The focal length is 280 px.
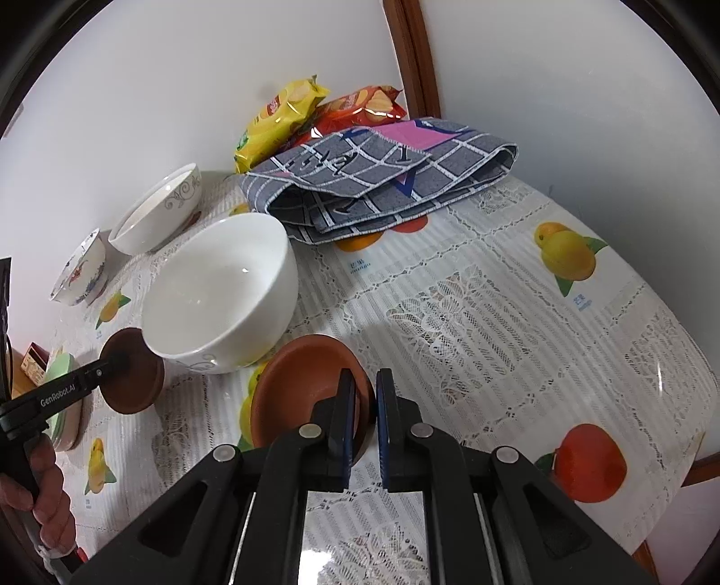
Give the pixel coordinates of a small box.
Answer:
(34, 362)

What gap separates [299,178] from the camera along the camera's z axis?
26.3 centimetres

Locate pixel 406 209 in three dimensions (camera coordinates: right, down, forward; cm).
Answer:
(3.5, -8.3, 22.5)

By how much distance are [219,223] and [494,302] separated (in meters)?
0.215

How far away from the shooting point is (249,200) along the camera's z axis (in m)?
0.235

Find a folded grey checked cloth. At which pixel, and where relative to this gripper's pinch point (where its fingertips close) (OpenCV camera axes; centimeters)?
(383, 180), offset (1.5, -15.0, 10.2)

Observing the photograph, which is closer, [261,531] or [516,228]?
[261,531]

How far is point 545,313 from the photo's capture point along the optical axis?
156 mm

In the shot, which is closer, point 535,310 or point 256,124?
point 535,310

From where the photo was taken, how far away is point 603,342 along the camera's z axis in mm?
132

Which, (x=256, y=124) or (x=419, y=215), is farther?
(x=256, y=124)

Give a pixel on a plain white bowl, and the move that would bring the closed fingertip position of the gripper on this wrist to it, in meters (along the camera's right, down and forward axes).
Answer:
[221, 288], offset (-0.121, -0.052, 0.080)

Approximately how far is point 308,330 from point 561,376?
0.169 metres

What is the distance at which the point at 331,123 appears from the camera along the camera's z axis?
34.1cm

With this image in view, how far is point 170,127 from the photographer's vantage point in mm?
336

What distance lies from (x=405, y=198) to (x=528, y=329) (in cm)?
15.0

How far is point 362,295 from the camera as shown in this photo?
0.650 feet

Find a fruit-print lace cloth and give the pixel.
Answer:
[495,315]

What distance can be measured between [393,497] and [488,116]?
52.8 cm

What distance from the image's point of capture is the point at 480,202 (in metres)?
0.232

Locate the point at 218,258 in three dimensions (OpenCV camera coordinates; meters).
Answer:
(-0.121, -0.040, 0.203)
